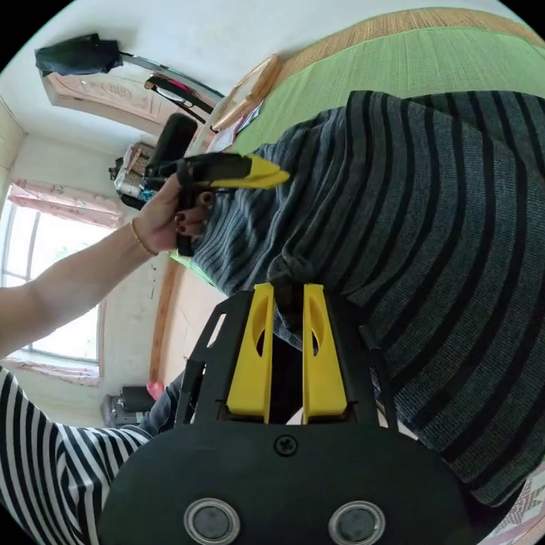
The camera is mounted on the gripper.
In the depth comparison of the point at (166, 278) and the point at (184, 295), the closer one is the point at (184, 295).
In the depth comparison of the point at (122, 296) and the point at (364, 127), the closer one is the point at (364, 127).
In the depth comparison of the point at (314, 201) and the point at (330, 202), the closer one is the point at (330, 202).
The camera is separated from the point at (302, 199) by 41 cm.
